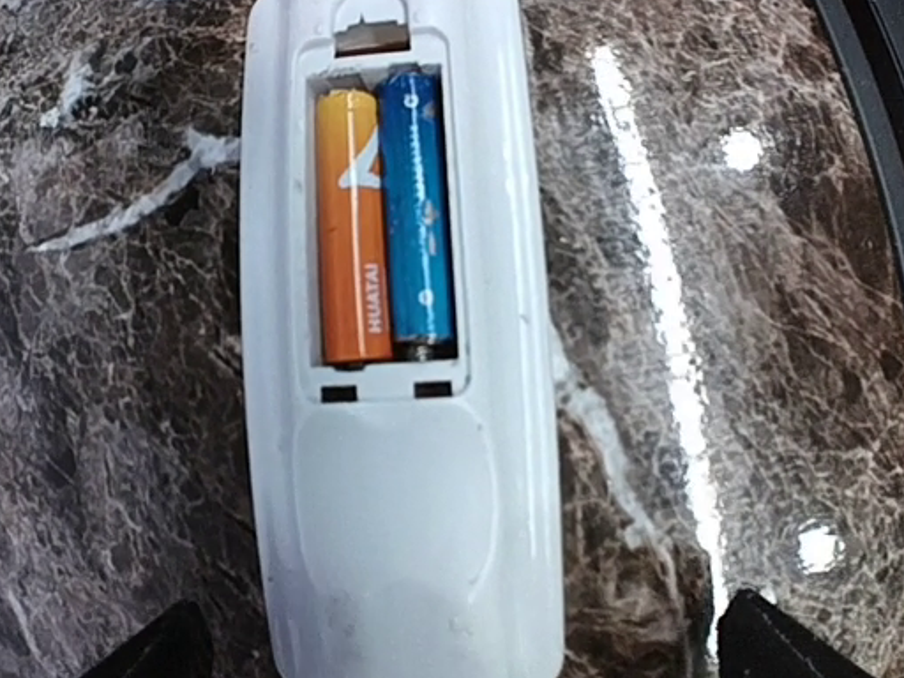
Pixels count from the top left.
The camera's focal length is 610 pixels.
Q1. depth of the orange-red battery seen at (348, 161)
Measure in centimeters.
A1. 8.9 cm

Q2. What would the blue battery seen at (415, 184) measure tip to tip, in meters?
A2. 0.044 m

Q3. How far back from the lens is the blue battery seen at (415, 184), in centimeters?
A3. 8.8 cm

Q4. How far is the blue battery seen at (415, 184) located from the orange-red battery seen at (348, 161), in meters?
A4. 0.011 m

